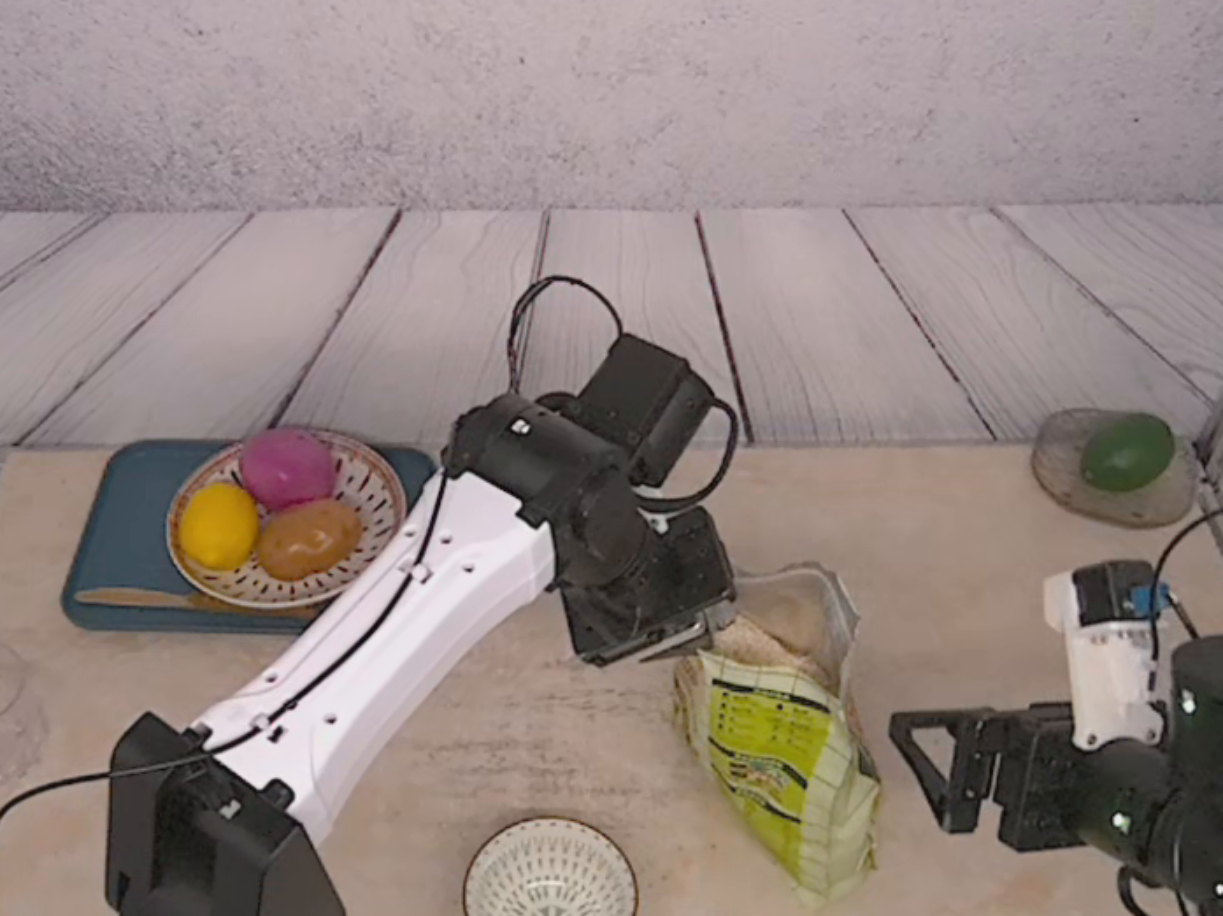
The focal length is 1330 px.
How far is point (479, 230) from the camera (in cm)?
109.2
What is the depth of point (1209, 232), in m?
1.10
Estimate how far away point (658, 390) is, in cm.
68.5
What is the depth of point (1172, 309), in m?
1.16
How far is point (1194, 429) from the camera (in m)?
1.25
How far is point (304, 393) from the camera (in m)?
1.23
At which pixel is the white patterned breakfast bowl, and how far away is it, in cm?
(546, 895), 94.0 cm
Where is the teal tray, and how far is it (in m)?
(121, 541), 1.160 m
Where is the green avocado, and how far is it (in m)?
(1129, 451), 1.181 m
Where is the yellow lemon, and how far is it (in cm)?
(218, 523), 111.2 cm
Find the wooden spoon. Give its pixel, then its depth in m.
(95, 593), 1.129 m
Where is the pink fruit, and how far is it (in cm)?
(292, 464), 113.5 cm
